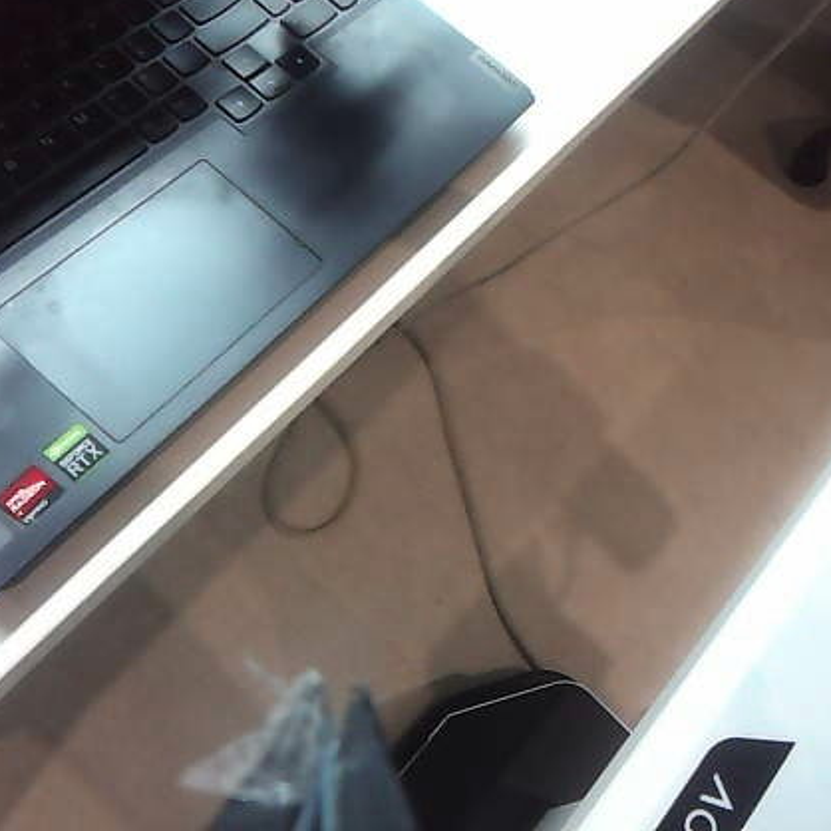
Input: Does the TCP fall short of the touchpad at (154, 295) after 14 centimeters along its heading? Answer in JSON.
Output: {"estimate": true}
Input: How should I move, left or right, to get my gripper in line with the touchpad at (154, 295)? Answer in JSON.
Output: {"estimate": "left"}
